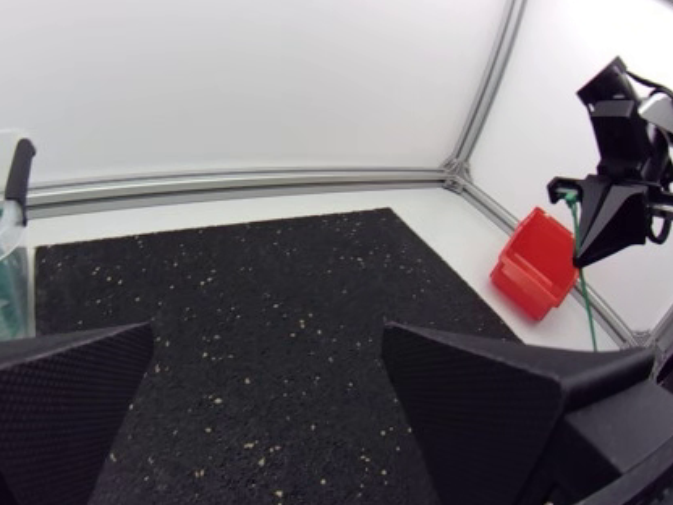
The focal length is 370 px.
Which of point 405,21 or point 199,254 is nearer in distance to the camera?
point 199,254

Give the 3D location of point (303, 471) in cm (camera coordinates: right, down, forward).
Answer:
(-2.0, 18.6, 27.2)

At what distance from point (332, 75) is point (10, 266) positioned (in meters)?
0.567

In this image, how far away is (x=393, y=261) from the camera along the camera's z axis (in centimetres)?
57.1

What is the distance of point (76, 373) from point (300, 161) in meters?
0.650

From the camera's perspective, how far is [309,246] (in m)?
0.526

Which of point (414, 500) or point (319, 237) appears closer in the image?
point (414, 500)

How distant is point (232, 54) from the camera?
0.465 m

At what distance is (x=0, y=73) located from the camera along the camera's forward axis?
270mm

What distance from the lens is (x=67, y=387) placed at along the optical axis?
5.3cm

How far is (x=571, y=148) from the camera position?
0.722 meters

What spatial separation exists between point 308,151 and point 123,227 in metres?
0.370

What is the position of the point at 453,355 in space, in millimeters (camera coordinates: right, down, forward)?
(26, 22, 75)

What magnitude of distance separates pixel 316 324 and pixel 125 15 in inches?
17.96

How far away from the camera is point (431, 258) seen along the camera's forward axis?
0.615m

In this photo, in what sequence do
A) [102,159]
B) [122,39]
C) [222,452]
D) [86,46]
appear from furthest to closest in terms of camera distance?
[102,159] > [122,39] > [86,46] > [222,452]

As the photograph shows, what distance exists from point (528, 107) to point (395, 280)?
2.040 ft

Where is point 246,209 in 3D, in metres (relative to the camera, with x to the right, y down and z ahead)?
(-0.144, -0.069, 0.575)

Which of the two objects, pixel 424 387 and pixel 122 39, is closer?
pixel 424 387

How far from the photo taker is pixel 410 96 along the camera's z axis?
29.01 inches

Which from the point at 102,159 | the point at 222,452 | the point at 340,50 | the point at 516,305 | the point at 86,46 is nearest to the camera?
the point at 222,452

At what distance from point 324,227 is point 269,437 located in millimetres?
356

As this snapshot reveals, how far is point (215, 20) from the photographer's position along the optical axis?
1.362ft
